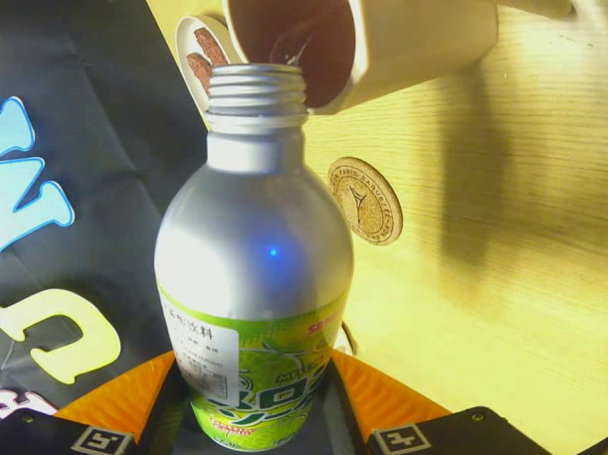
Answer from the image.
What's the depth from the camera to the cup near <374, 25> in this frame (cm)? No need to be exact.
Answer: Around 7 centimetres
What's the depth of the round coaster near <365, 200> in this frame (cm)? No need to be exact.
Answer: Around 30 centimetres
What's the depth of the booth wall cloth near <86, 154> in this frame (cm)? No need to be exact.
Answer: Around 53 centimetres
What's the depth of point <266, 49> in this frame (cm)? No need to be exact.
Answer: Around 12 centimetres
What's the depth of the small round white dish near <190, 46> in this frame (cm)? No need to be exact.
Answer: Around 37 centimetres
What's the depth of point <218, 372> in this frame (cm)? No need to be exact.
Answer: Around 9 centimetres
